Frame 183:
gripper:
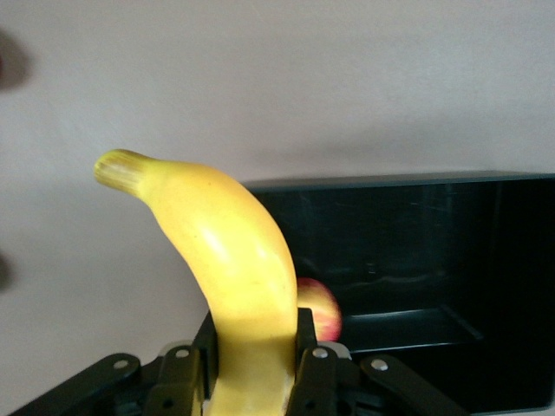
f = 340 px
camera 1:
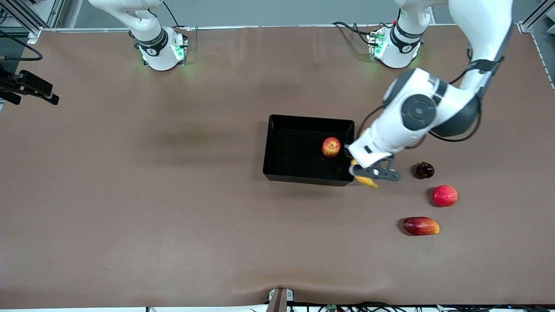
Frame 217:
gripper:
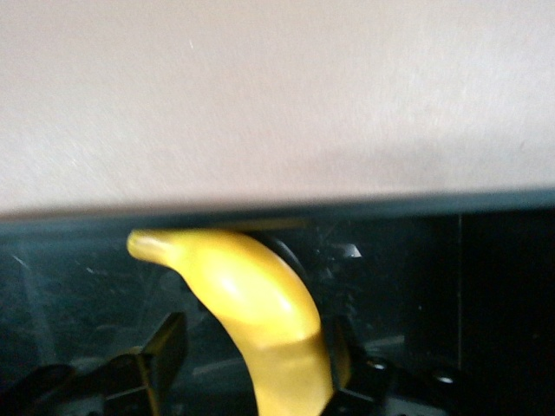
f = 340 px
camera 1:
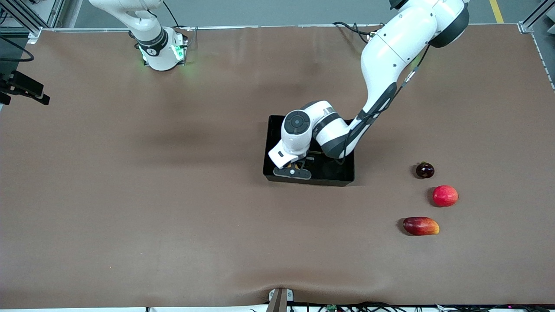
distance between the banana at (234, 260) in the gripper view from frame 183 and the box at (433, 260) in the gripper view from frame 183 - 35 centimetres
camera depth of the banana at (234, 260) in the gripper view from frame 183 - 12 centimetres
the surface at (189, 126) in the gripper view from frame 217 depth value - 16 centimetres
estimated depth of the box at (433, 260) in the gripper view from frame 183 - 40 centimetres
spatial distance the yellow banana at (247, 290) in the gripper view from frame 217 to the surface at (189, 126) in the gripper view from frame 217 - 8 centimetres
